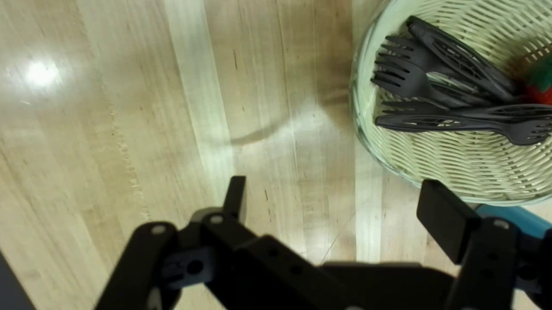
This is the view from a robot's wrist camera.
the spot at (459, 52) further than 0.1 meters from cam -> yes
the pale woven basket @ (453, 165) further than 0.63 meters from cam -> no
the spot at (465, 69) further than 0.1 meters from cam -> yes
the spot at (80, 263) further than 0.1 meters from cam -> yes
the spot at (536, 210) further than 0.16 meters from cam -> yes
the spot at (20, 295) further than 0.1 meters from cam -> yes
